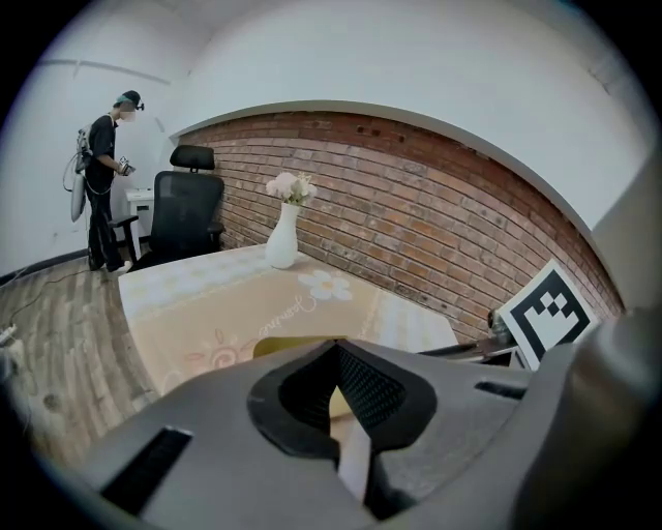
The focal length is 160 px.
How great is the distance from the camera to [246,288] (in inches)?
13.58

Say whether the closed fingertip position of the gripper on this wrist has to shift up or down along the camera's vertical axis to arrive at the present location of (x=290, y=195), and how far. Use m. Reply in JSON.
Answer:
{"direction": "up", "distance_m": 0.244}

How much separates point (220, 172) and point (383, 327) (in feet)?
4.703

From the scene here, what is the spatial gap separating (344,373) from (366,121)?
0.899 metres

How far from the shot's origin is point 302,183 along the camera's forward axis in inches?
15.68

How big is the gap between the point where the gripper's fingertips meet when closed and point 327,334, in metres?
0.207

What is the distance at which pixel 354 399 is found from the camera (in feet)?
0.267

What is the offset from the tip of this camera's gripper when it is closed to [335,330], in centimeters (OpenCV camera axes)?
(-0.2, 8.9, 20.5)

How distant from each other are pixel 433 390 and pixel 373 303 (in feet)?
1.419

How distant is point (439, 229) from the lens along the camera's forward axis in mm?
591

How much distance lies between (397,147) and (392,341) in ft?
2.453

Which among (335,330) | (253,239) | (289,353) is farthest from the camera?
(253,239)

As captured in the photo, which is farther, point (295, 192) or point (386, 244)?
point (386, 244)

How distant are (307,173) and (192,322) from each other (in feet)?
2.568

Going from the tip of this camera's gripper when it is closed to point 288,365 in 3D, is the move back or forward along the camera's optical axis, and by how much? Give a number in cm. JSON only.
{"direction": "back", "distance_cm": 3.8}

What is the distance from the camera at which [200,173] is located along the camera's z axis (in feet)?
2.945

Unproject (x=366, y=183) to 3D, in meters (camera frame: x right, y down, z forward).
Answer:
(0.153, -0.362, 0.654)

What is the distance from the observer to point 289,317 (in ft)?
1.016

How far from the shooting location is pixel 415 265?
66.0cm

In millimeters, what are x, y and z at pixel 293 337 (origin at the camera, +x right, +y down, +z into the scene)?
(-58, 110, 215)

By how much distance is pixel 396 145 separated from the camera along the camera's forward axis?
567 millimetres

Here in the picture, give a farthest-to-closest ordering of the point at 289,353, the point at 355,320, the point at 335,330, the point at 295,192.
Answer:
the point at 295,192 → the point at 355,320 → the point at 335,330 → the point at 289,353

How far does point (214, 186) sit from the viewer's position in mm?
887

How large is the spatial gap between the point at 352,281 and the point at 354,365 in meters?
0.490

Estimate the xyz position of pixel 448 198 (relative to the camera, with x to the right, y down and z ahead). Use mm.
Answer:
(491, -278, 548)

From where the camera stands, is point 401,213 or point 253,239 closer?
point 401,213
